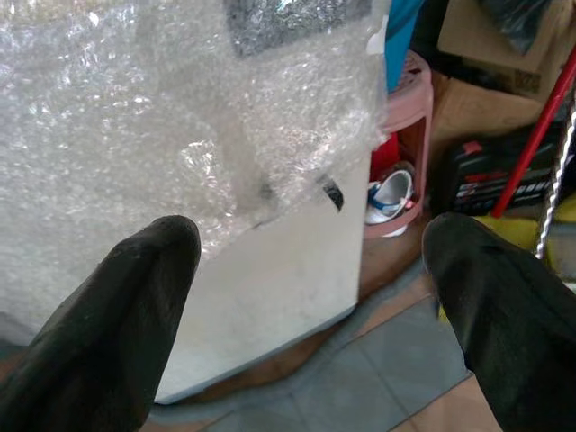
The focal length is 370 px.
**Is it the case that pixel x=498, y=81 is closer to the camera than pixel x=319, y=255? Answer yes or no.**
No

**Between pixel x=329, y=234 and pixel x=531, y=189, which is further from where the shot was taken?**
It's pixel x=531, y=189.

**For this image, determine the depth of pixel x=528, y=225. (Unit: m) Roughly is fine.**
Somewhere near 0.86 meters.

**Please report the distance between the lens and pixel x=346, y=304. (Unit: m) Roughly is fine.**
Roughly 0.83 meters.

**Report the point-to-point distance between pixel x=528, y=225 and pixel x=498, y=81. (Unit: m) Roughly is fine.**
I'd say 0.35 meters.

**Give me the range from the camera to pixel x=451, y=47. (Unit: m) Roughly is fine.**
It's 0.80 meters away.

